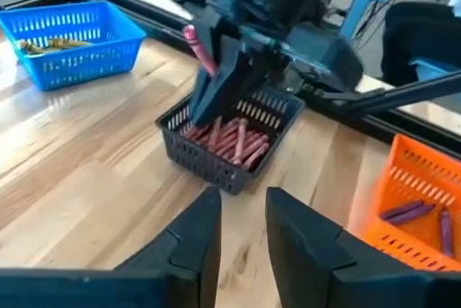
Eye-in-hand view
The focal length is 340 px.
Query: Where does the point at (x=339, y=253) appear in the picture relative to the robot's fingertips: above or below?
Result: below
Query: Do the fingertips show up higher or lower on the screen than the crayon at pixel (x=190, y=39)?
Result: lower
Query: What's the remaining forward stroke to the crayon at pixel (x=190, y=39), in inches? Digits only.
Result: 7
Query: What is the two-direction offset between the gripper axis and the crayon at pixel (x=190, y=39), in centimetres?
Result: 3 to the left, then 4 up
